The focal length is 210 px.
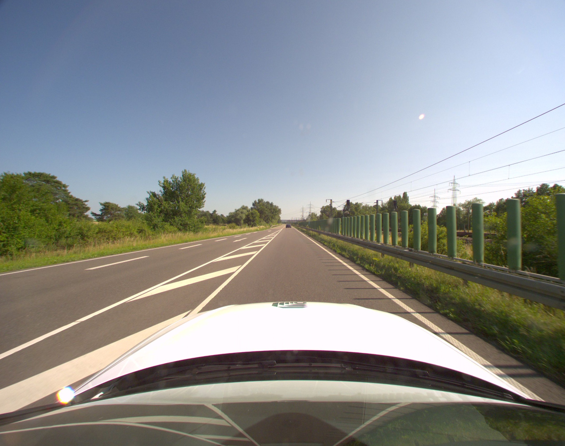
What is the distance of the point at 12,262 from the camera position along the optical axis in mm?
9060

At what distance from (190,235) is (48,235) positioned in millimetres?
12063

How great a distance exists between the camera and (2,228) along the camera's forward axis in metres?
9.61

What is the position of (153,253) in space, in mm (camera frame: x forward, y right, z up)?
(11362, -7126, -1698)

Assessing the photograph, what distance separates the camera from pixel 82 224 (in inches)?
525

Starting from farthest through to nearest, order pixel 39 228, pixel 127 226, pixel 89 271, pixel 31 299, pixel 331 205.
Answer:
pixel 331 205
pixel 127 226
pixel 39 228
pixel 89 271
pixel 31 299

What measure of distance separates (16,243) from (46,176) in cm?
5512

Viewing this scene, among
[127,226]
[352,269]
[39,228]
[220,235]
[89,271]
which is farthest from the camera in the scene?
[220,235]

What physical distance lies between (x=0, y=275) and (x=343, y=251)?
40.7 feet

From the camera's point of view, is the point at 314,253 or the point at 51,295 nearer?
the point at 51,295

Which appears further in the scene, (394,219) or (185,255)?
(185,255)

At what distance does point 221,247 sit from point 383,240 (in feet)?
31.4

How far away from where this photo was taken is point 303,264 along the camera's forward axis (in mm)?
7751

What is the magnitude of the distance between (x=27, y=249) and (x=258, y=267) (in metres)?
11.7

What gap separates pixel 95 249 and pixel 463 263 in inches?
688

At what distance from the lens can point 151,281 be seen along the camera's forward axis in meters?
5.75

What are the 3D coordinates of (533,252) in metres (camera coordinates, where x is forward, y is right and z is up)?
(4.96, 5.79, -0.70)

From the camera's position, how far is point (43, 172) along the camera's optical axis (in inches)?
1800

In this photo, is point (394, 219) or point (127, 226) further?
point (127, 226)

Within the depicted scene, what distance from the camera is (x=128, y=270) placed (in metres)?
7.07

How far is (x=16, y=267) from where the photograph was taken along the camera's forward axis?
7.91 metres

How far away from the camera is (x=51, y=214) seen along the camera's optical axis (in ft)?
39.5

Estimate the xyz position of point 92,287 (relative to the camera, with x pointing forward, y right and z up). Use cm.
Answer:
(522, -480, -161)
